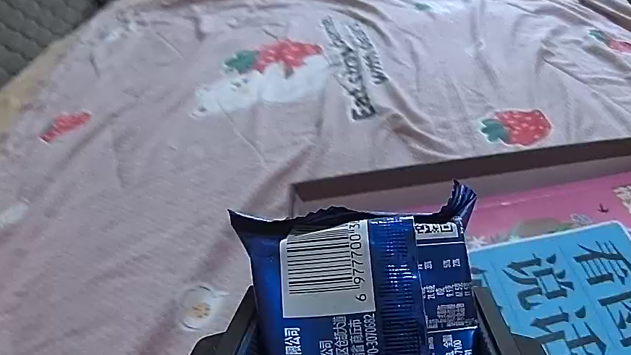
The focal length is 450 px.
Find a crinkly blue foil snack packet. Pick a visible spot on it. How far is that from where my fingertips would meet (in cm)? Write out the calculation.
Where the fingertips would meet: at (372, 298), depth ≈ 13.1 cm
Crinkly blue foil snack packet: at (365, 300), depth ≈ 10.0 cm
Forward = object depth − fingertip depth = 10.0 − 13.1 = -3.1 cm
Right of the fingertips ≈ -0.1 cm
Down from the fingertips ≈ -0.8 cm
Straight-line distance = √(forward² + right² + down²) = √((-3.1)² + (-0.1)² + (-0.8)²) = 3.2 cm
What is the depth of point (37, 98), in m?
0.479
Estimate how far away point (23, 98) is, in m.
0.492
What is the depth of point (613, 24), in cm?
58.5
